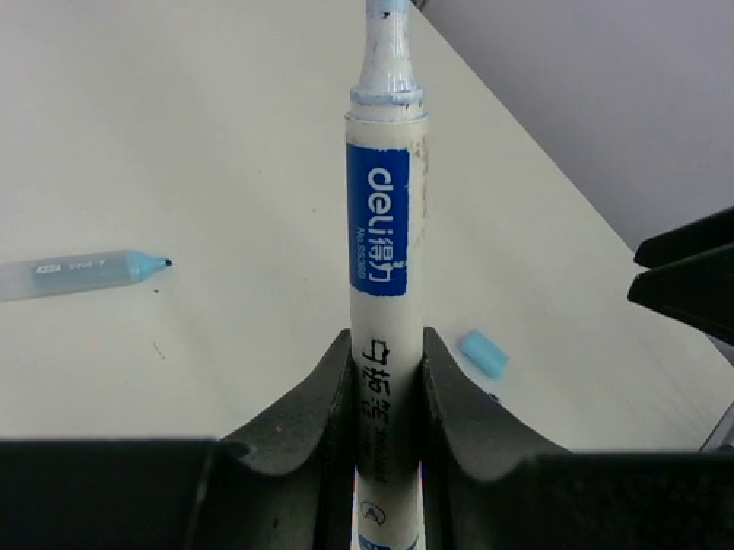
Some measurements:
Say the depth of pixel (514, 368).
Maybe 50.0 cm.
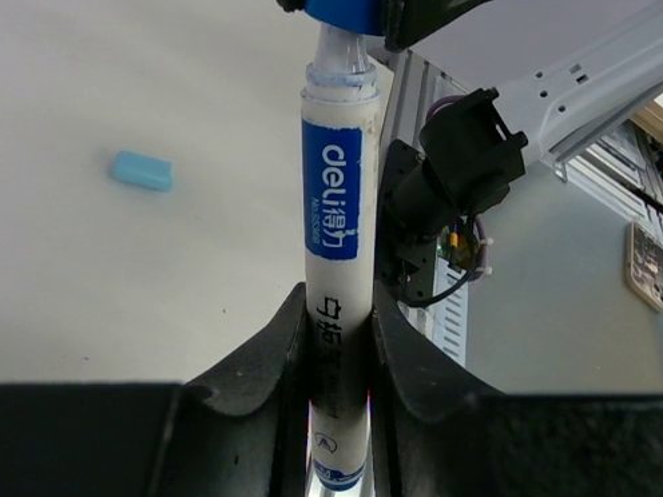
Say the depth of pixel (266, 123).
Maybe 50.6 cm.
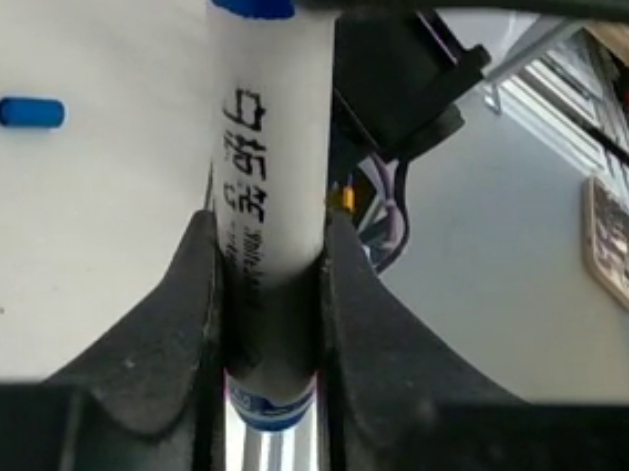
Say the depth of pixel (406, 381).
Maybe 8.2 cm.
